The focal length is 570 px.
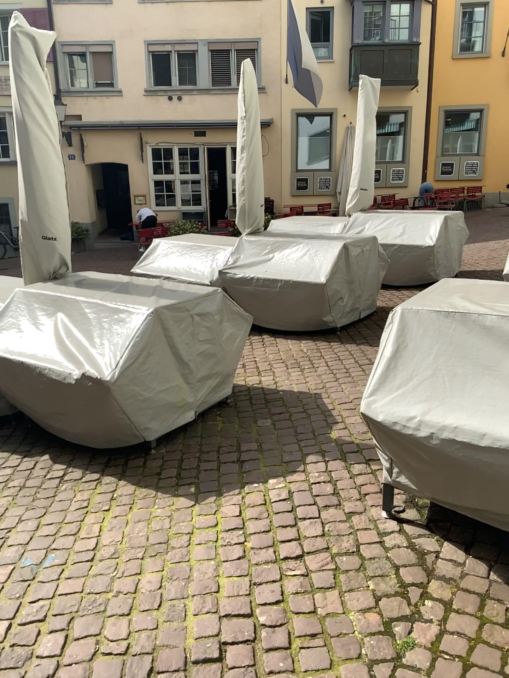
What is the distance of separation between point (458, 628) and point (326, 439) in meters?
1.47

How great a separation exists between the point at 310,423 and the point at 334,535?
1174mm

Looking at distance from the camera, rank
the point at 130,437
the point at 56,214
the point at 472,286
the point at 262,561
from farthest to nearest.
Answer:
the point at 56,214, the point at 130,437, the point at 472,286, the point at 262,561

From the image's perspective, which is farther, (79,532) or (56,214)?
(56,214)

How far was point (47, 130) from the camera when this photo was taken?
3699 millimetres

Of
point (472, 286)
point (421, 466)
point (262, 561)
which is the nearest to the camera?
point (421, 466)

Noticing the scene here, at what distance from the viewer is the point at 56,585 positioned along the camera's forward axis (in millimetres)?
2285

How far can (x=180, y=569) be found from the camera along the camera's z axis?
229 cm

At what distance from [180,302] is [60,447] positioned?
1.25 meters

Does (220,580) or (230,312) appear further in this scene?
(230,312)

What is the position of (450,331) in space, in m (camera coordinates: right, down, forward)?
(0.77, 0.00, 2.21)

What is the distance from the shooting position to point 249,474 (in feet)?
9.86

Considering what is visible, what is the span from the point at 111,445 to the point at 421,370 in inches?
77.8

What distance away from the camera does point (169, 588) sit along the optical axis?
2.19m

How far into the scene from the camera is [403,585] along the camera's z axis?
209cm

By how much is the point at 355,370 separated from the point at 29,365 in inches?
93.5

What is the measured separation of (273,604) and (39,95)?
10.9 ft

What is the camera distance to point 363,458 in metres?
3.05

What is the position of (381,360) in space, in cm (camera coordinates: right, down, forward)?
(50, 11, 220)

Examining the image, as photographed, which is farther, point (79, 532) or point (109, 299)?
point (109, 299)

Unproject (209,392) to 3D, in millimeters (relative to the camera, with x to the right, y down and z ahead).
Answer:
(-292, 402, 3762)

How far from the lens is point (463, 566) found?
2158mm

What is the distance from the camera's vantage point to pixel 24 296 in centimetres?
377
